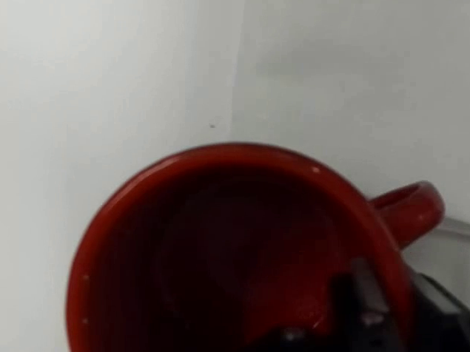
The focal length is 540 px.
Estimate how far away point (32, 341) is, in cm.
25.9
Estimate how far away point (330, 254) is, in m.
0.201
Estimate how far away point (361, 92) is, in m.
0.222
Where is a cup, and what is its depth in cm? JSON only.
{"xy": [206, 279], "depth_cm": 20.6}
